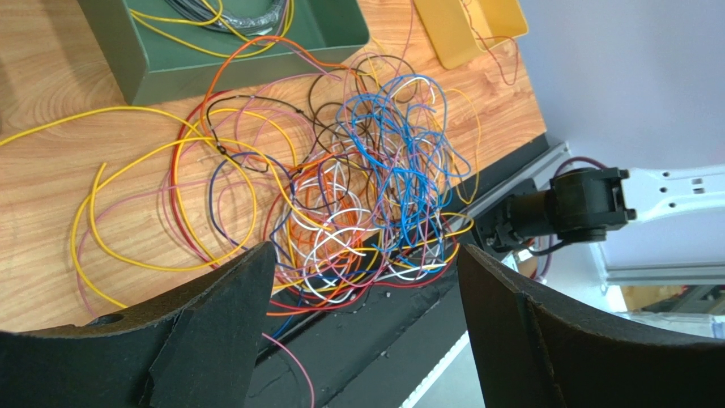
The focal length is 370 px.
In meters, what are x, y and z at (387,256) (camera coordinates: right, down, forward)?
(0.019, 0.050, 0.369)

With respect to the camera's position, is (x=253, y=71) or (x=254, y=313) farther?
(x=253, y=71)

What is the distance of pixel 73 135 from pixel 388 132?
0.258 metres

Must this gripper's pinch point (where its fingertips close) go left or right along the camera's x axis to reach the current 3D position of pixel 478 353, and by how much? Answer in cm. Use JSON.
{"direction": "right", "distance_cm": 3.7}

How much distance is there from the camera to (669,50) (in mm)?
588

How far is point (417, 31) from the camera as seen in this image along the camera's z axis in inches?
18.94

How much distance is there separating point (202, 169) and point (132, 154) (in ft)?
0.150

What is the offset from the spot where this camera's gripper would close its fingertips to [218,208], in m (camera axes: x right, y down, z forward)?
(-0.108, -0.018, 0.119)

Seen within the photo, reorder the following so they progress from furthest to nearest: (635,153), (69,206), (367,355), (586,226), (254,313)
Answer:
(635,153) > (586,226) > (367,355) > (69,206) > (254,313)

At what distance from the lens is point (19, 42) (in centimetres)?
21.9

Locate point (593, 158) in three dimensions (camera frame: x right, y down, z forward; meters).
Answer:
(0.449, -0.098, 0.726)

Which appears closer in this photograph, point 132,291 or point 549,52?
point 132,291

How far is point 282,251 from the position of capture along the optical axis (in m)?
0.301

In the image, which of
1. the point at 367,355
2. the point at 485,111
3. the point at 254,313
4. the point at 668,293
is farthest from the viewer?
the point at 668,293

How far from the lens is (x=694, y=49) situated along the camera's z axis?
0.569 metres

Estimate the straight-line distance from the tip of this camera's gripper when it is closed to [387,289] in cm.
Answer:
23.0

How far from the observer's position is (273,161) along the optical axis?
296 mm

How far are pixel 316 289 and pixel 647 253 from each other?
2.307 ft

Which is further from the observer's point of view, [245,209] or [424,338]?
[424,338]

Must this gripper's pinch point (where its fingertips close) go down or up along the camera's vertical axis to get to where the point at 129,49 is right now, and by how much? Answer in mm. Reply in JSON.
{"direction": "up", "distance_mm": 110}

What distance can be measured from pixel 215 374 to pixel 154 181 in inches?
8.00

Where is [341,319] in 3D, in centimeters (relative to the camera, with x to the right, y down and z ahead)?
(-2.3, 10.1, 32.9)

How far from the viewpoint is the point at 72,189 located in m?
0.222

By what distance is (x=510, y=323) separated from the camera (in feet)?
0.306

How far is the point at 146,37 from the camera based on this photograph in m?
0.263

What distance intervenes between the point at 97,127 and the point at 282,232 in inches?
5.71

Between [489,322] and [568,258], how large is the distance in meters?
0.635
